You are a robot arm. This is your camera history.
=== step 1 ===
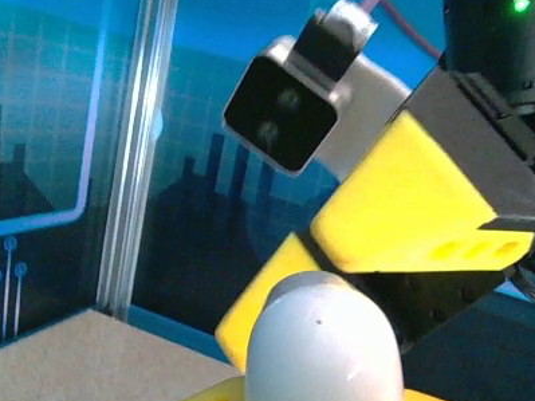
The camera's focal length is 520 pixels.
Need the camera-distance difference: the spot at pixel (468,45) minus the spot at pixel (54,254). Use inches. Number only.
-20.2
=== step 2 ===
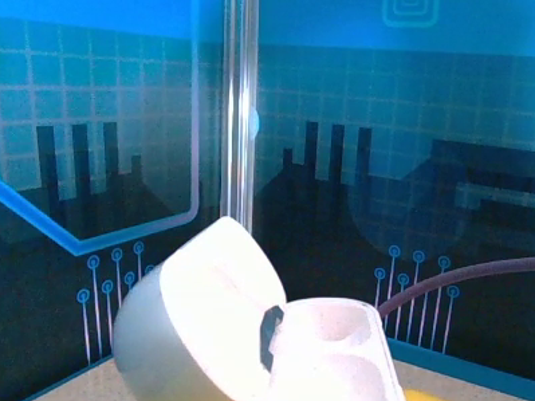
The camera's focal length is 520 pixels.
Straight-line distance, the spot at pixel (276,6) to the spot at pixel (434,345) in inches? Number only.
21.4
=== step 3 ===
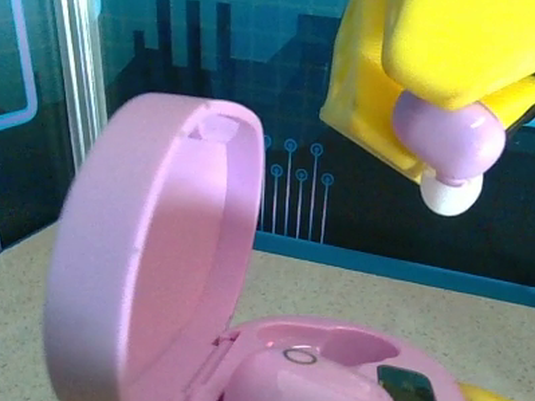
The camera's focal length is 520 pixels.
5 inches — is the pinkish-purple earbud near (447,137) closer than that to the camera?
Yes.
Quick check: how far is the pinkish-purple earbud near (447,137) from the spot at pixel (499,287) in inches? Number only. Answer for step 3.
24.9
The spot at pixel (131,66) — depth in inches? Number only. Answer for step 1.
30.6
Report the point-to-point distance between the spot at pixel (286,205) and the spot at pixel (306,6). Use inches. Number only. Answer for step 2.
11.7
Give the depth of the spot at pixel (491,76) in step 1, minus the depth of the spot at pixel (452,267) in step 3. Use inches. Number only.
-17.6
